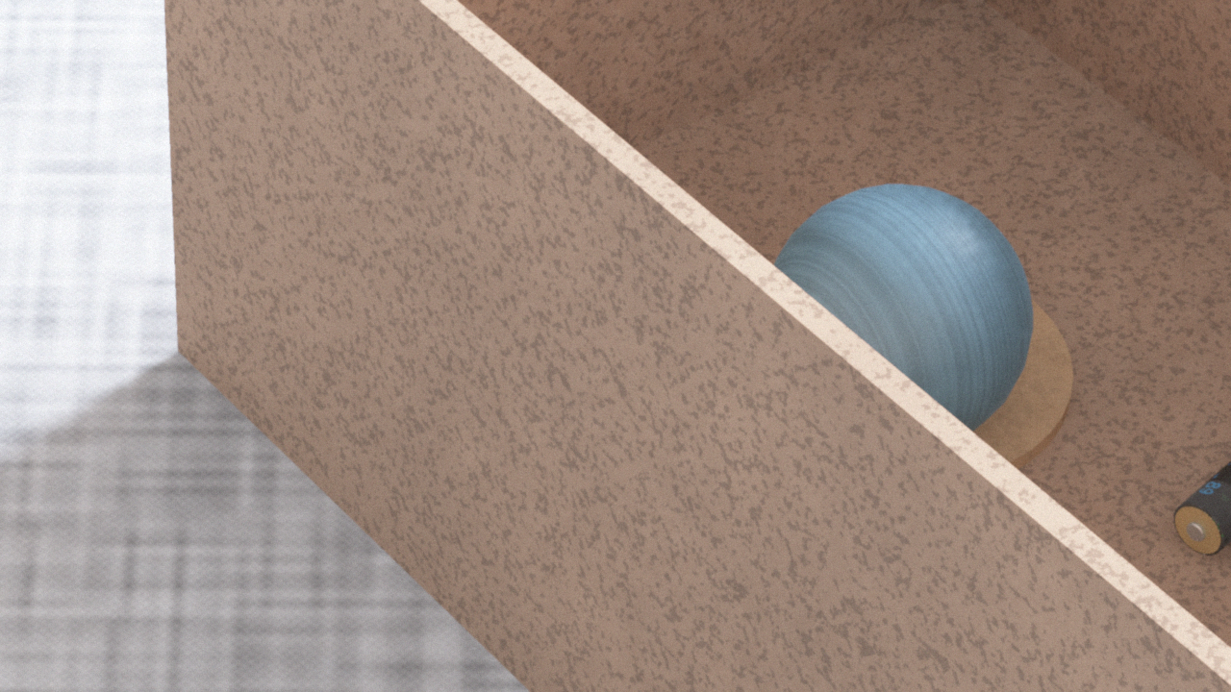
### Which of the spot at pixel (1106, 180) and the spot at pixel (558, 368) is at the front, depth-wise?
the spot at pixel (558, 368)

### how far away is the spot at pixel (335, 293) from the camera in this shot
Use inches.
41 inches

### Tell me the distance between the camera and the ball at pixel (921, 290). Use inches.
41 inches

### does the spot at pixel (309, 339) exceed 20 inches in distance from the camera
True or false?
true

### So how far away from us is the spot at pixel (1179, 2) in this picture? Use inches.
46 inches

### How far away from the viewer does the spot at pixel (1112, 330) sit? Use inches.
45 inches

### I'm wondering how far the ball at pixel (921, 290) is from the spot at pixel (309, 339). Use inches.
6 inches

